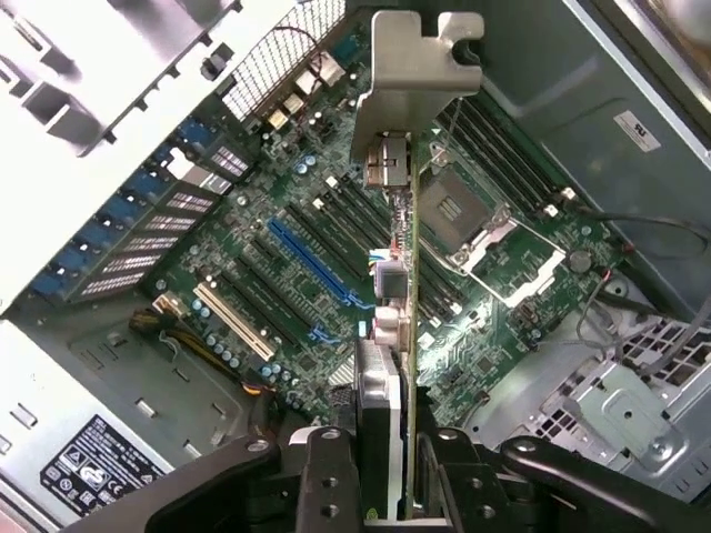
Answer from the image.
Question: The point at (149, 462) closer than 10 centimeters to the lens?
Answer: Nope

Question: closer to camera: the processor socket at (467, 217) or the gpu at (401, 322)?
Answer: The gpu

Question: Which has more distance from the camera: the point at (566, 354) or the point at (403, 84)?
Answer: The point at (566, 354)

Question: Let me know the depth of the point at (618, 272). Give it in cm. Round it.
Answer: 40 centimeters

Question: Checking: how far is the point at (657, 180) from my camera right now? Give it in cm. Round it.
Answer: 29 centimeters

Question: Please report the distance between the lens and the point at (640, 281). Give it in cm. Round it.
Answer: 40 centimeters

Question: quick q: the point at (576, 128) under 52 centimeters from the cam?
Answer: Yep

